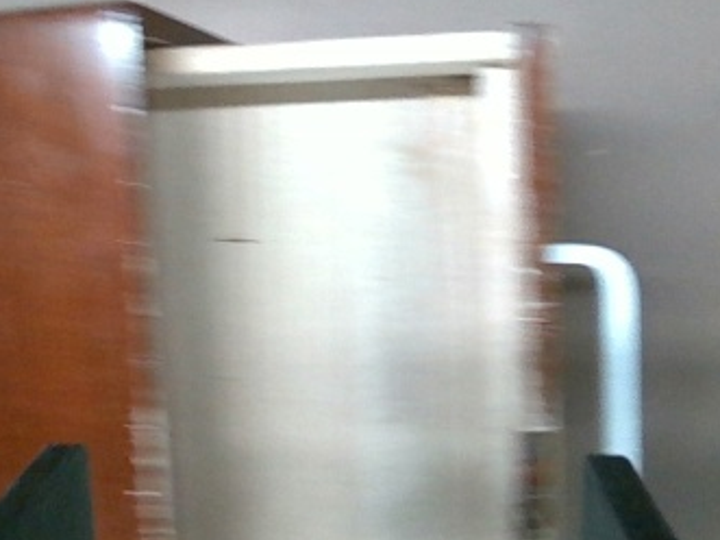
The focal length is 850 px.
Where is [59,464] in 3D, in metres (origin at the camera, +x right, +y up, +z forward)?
(-0.048, -0.031, 0.134)

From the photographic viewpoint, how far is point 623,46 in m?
0.45

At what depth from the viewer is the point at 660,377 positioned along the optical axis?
470 millimetres

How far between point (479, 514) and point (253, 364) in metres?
0.10

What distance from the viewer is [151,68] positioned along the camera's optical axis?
0.30 metres

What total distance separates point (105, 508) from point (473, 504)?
5.46 inches

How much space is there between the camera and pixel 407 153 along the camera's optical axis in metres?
0.32

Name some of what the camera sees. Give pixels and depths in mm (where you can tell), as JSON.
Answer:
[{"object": "handle", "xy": [607, 329]}, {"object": "tray", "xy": [333, 371], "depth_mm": 335}]

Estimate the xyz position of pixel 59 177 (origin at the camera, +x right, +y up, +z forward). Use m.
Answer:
(-0.105, 0.032, 0.287)

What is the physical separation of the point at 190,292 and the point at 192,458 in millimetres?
66

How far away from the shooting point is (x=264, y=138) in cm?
32.2

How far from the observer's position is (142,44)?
0.936 ft

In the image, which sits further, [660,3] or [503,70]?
[660,3]

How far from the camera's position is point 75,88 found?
28.2 centimetres

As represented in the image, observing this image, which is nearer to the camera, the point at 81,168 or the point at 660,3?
the point at 81,168

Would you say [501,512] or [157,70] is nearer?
[157,70]

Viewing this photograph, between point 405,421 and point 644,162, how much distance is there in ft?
0.70

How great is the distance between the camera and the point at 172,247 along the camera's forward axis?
12.44 inches
